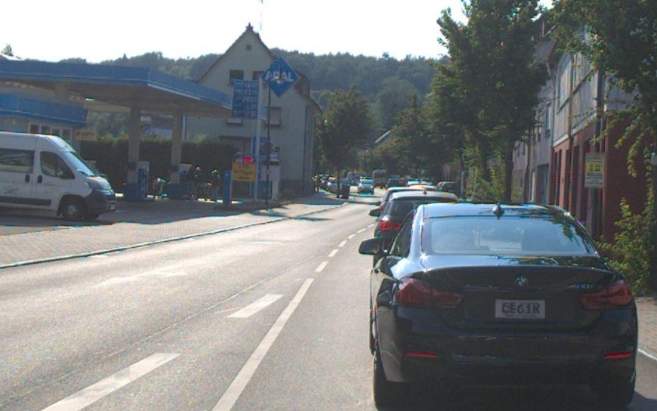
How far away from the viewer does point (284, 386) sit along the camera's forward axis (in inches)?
366

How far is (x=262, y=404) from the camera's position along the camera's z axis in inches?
334

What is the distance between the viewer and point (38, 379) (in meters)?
9.52

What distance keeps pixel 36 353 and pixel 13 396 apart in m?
2.20

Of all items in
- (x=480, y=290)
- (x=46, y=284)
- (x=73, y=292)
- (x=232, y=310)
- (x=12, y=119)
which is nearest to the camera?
(x=480, y=290)

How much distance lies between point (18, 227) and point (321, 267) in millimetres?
13127

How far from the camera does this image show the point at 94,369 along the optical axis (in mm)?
10109

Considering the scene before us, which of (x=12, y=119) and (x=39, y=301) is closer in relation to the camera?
(x=39, y=301)

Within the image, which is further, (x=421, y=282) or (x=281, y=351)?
(x=281, y=351)

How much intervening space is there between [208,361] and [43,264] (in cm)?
1210

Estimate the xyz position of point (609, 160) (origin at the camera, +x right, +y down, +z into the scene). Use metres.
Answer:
(5.84, -0.89, 25.05)

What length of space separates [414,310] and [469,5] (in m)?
29.7

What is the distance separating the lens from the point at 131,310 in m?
14.9

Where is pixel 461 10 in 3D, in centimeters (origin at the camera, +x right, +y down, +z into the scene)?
(403, -562, 3657)

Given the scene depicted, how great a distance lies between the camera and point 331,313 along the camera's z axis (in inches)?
576

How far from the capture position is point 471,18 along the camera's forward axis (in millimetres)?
34846

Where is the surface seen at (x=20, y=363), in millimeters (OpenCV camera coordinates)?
(-2556, 1248, 10341)

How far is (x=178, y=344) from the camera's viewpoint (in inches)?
461

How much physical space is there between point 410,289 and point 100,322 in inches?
257

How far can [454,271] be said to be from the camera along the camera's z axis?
747 centimetres

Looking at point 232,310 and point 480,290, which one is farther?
point 232,310

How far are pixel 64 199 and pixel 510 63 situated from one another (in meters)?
14.0

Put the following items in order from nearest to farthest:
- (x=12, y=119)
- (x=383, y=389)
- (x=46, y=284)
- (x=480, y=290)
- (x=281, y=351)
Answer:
(x=480, y=290), (x=383, y=389), (x=281, y=351), (x=46, y=284), (x=12, y=119)
